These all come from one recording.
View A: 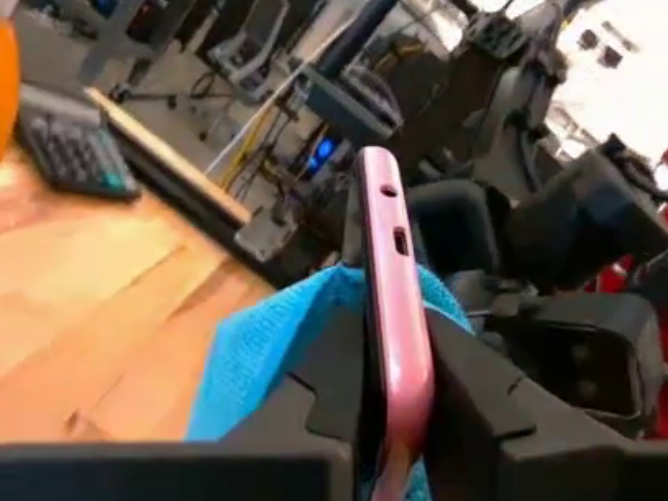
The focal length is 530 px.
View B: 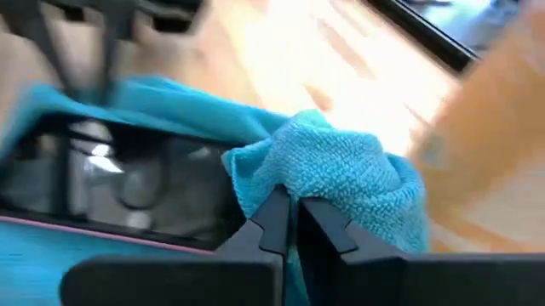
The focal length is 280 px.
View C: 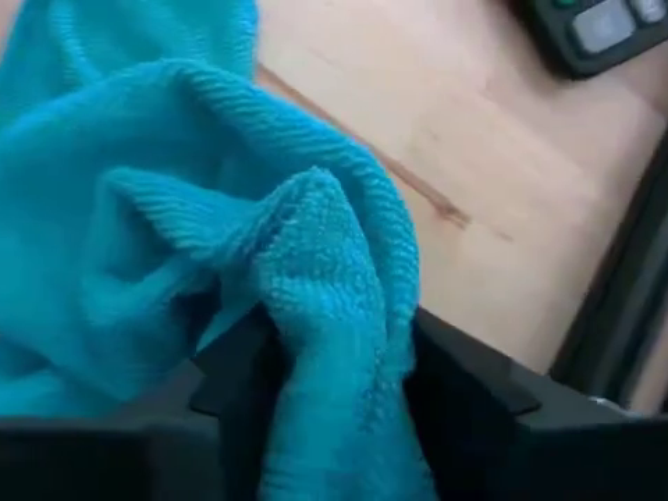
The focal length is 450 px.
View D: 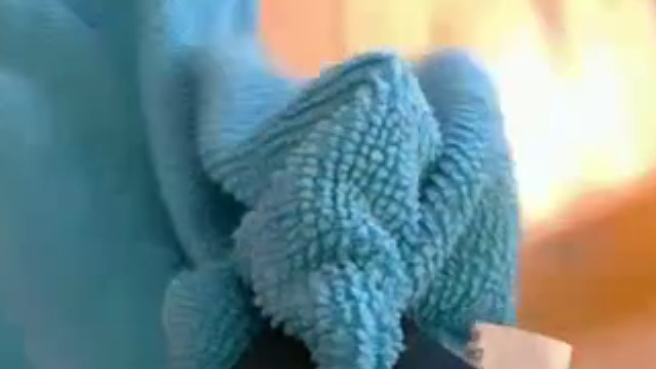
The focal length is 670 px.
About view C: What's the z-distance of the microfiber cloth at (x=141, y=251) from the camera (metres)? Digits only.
0.113
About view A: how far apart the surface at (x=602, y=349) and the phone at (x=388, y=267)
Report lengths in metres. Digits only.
0.179
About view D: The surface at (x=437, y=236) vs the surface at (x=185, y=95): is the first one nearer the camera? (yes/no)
Yes.
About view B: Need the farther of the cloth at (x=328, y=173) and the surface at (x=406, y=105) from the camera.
surface at (x=406, y=105)
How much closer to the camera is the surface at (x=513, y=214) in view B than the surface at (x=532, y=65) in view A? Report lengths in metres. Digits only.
0.323
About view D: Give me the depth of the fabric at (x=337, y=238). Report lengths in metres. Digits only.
0.091
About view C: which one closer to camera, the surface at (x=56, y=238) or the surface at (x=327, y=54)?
surface at (x=56, y=238)
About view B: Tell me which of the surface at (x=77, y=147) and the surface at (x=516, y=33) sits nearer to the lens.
surface at (x=516, y=33)
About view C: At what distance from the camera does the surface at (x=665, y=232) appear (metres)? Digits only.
0.175
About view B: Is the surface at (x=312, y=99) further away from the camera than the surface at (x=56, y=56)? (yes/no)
Yes.
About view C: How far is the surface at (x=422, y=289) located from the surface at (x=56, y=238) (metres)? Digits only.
0.121
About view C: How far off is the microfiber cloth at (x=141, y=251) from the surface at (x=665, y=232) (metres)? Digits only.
0.185
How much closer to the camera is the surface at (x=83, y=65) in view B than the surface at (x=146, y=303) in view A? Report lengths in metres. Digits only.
0.266
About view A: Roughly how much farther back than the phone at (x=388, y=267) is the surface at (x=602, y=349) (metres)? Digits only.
0.137
